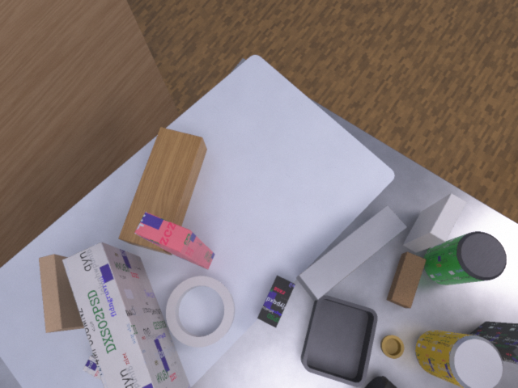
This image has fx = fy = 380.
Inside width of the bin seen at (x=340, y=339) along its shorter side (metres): 0.08 meters
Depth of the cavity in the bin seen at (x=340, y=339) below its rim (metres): 0.03 meters
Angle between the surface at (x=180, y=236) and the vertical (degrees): 90 degrees
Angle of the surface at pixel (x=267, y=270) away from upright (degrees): 90 degrees
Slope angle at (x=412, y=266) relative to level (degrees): 0 degrees
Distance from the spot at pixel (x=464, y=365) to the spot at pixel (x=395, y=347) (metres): 0.13 meters
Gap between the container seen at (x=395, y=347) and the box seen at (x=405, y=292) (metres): 0.05 meters
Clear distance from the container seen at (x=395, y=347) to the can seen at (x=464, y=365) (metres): 0.02 meters
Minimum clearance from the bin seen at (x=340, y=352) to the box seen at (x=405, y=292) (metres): 0.03 meters
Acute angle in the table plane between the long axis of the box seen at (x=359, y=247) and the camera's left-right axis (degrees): 37 degrees
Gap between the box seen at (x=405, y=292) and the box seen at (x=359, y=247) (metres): 0.03 meters
